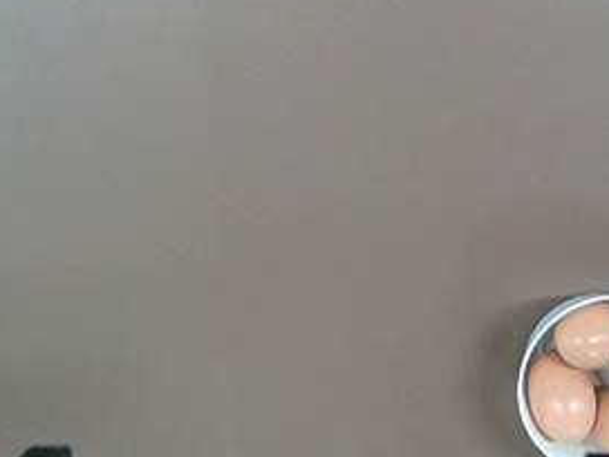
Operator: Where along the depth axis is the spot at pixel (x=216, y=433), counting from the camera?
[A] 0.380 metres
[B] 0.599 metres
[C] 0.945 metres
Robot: B
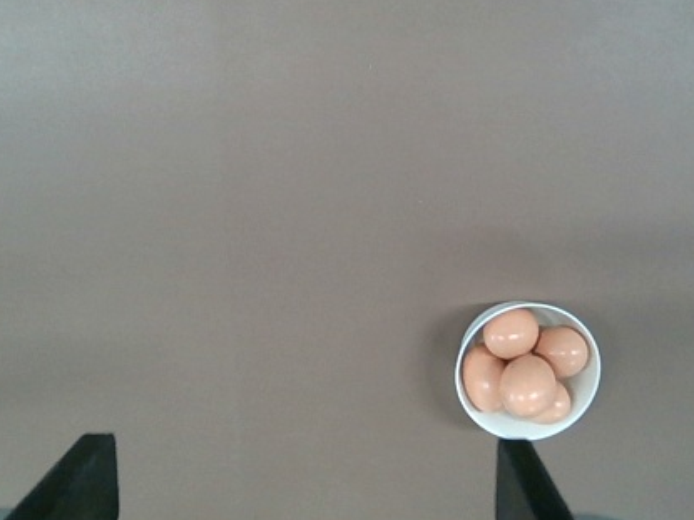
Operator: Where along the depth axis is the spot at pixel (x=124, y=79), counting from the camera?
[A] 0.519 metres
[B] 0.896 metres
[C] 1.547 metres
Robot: A
